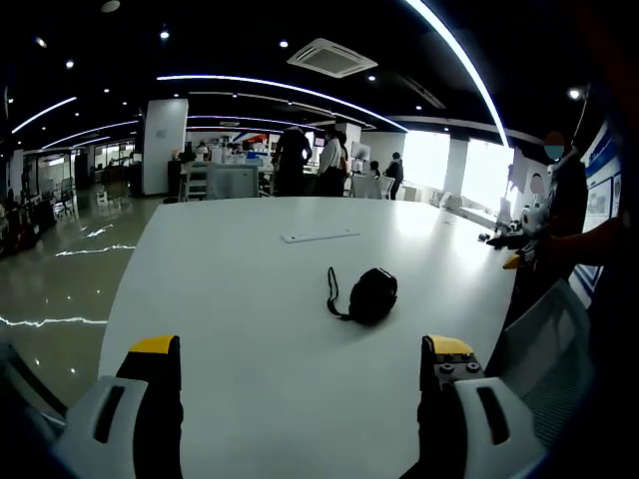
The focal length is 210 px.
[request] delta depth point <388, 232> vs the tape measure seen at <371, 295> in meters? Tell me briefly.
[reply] 0.455m.
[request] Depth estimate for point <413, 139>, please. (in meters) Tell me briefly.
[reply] That's 5.394m.
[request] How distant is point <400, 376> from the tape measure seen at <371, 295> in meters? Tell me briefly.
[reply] About 0.141m apart.
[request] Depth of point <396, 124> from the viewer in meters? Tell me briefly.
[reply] The camera is 5.218m from point <396, 124>.
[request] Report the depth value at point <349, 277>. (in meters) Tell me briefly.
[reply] Approximately 0.452m.
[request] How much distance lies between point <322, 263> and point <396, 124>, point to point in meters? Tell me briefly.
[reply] That's roughly 6.467m.
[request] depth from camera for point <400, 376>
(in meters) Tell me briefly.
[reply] It's 0.222m away.
